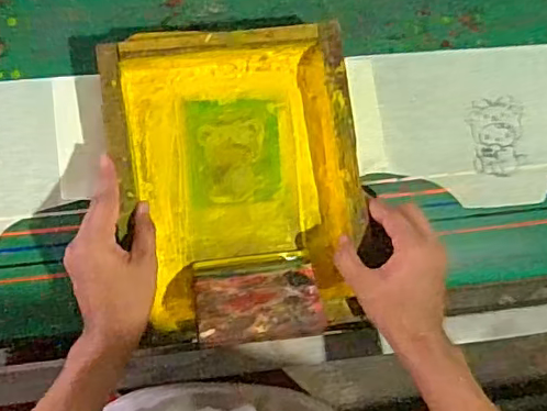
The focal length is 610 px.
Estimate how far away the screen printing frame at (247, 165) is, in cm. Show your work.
Opposite edges: (228, 30), (228, 346)
Physical span ~ 31.7 cm
Span in the image = 346 - 30 = 316 px
Depth = focal length * physical span / span in the image = 610 * 31.7 / 316 = 61.2 cm
